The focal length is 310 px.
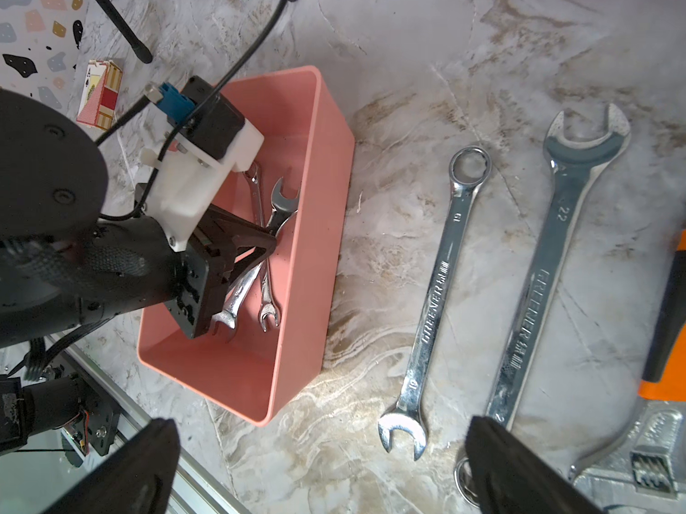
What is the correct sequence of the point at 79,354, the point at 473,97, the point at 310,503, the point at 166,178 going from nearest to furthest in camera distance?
1. the point at 166,178
2. the point at 473,97
3. the point at 310,503
4. the point at 79,354

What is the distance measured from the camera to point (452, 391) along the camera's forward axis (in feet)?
0.769

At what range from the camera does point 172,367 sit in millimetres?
263

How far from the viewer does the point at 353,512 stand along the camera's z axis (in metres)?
0.259

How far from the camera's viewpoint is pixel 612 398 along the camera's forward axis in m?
0.197

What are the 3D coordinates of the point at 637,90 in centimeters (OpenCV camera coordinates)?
(18.2, -9.6, 20.3)

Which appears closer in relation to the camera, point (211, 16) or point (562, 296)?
point (562, 296)

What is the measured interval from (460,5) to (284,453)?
15.53 inches

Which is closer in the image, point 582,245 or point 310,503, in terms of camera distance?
point 582,245

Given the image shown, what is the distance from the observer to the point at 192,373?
0.844 feet

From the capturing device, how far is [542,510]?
0.068m

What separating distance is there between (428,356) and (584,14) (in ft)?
0.798

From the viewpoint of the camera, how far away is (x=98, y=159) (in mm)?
119

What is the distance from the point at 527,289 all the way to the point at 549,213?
4.9 cm

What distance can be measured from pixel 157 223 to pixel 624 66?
1.011 feet

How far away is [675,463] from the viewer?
0.178 metres

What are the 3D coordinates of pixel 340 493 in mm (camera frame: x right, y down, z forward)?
(-3, 191, 265)

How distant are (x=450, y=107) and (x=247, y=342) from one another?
0.276m

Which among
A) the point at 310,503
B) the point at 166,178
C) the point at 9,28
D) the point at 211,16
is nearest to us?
the point at 166,178

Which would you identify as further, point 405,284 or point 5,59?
point 5,59

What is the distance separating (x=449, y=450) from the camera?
233 mm

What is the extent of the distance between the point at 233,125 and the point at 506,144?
0.192 metres

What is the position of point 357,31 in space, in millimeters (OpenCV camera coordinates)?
(12, -196, 288)
